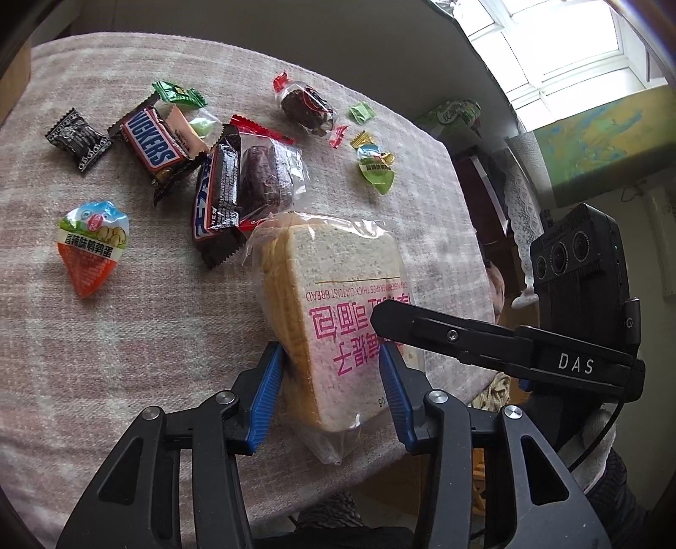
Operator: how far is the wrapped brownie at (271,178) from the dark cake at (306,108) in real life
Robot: ~3.8 inches
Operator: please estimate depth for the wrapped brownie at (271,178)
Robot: ~5.2 inches
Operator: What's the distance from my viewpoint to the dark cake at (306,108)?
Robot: ~6.9 inches
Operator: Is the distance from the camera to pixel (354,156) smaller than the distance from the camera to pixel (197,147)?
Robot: no
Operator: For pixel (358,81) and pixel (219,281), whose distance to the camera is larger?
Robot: pixel (358,81)
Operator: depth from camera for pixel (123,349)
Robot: ~3.7 inches
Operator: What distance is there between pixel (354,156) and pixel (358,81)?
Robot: ~23.4 inches
